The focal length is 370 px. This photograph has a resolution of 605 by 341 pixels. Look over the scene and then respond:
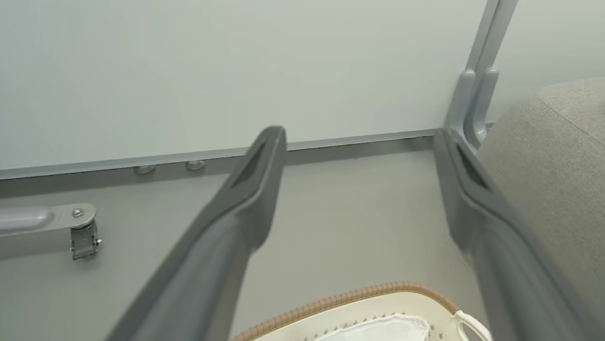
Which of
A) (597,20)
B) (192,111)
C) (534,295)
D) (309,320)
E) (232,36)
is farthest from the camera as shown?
(597,20)

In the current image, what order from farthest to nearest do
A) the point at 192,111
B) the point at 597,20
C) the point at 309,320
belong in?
1. the point at 597,20
2. the point at 192,111
3. the point at 309,320

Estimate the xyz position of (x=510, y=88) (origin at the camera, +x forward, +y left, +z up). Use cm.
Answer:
(83.1, -50.6, 19.6)

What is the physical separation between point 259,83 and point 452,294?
0.486 m

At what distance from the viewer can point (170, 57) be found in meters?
0.594

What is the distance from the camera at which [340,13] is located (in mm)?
607

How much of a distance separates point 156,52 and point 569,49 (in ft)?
2.956

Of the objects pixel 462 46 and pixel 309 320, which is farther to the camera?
pixel 462 46

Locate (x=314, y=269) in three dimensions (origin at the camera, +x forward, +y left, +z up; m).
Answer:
(0.644, -0.022, -0.162)

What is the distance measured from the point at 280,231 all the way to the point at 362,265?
0.513ft

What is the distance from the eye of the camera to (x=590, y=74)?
866 millimetres

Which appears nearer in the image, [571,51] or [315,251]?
[315,251]

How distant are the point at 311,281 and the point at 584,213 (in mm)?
404

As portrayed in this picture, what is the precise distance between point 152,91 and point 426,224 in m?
0.553

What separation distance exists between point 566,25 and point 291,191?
724mm

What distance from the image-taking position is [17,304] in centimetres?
58.1

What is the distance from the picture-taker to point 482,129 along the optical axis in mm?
865

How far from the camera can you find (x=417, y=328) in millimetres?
475

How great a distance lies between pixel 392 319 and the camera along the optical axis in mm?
480

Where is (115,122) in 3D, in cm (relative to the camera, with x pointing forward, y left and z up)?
(64.9, 31.0, 8.1)

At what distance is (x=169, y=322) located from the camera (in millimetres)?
62

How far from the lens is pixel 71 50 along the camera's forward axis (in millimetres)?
554

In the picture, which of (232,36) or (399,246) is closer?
(232,36)
